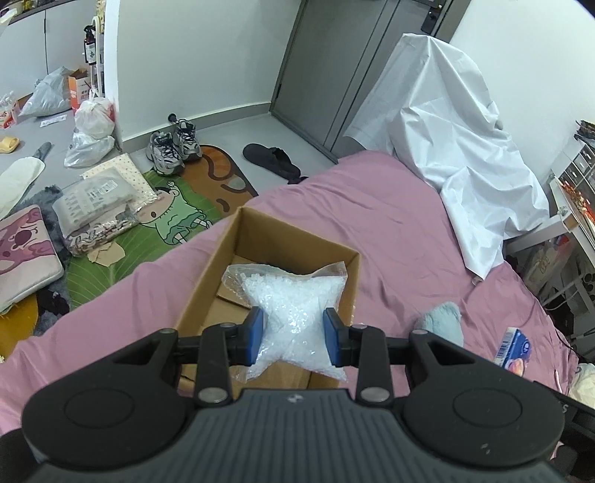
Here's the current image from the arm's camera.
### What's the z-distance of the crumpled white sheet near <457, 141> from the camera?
About 0.662 meters.

